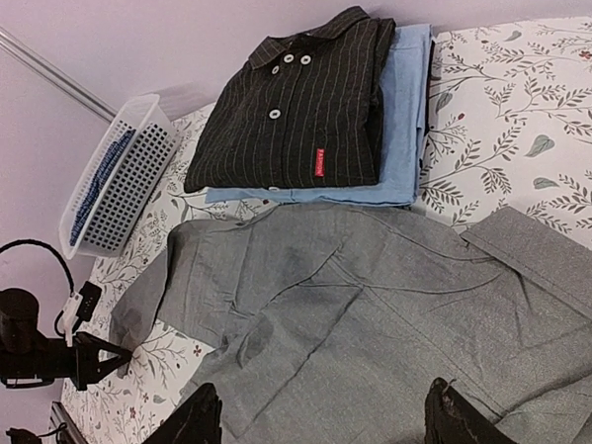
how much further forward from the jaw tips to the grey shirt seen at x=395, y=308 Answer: 5.9 inches.
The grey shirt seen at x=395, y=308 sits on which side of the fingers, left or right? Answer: Right.
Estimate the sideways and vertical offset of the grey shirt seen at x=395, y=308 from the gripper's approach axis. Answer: Right: 2.5 inches; down: 3.4 inches.
